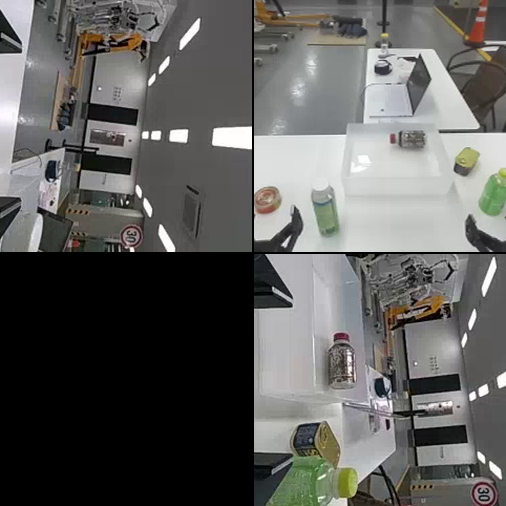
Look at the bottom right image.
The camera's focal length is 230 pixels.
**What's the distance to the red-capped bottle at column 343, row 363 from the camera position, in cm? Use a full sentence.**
The camera sees the red-capped bottle at column 343, row 363 at a depth of 50.7 cm.

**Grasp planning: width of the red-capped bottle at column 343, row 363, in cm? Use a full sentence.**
The physical width of the red-capped bottle at column 343, row 363 comes out to 5.8 cm.

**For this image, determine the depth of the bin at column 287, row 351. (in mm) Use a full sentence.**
The distance between the lens and the bin at column 287, row 351 is 324 mm.

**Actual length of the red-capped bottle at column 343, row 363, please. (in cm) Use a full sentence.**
The actual length of the red-capped bottle at column 343, row 363 is close to 13.4 cm.

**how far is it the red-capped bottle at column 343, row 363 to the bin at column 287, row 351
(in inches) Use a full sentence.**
In the real scene, the red-capped bottle at column 343, row 363 and the bin at column 287, row 351 are separated by 7.4 in, point to point.

